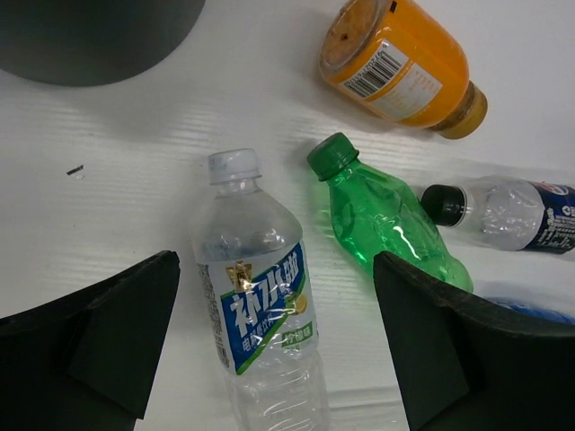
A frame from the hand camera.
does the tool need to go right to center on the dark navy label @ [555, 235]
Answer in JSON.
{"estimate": true}

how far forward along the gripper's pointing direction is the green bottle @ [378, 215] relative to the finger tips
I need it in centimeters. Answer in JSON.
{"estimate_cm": 6.4}

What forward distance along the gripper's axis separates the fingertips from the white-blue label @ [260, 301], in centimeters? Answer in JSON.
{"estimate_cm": 0.7}

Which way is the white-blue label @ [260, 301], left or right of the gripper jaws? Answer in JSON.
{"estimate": "left"}

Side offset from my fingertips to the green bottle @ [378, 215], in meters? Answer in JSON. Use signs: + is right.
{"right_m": 0.063}

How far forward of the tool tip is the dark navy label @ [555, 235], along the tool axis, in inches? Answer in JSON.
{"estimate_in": 2.7}

